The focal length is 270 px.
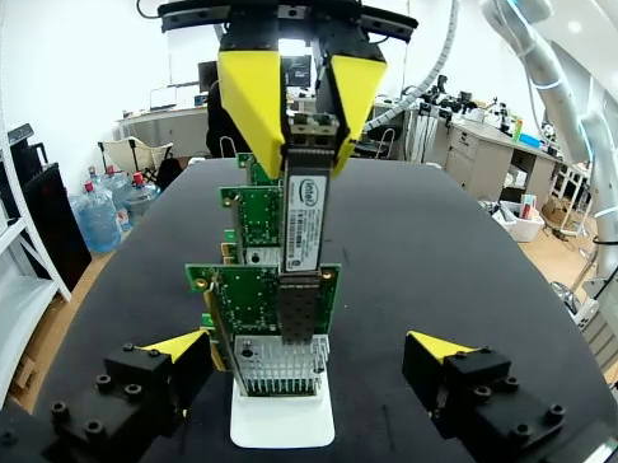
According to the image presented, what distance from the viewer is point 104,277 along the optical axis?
285mm

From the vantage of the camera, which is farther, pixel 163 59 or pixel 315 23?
pixel 163 59

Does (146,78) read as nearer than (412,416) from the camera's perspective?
No

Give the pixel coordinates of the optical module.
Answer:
(303, 225)

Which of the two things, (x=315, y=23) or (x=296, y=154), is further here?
(x=315, y=23)

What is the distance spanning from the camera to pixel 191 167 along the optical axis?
632 mm

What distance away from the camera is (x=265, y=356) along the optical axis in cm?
14.0

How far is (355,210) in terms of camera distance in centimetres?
45.7

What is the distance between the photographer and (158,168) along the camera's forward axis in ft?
6.380

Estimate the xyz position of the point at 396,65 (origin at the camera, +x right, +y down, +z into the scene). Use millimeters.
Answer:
(967, -1845, 2445)

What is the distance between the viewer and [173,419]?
60 mm

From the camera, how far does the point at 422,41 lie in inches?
88.91

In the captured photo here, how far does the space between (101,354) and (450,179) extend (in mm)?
772

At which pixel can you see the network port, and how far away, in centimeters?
(279,365), 14.5 centimeters

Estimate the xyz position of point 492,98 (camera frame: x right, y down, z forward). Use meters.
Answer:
(2.284, -1.666, 2.444)

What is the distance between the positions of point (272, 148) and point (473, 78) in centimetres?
352.2

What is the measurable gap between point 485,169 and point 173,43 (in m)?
3.405

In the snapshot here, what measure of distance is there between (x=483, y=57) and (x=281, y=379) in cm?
368.9

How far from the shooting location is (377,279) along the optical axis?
318mm
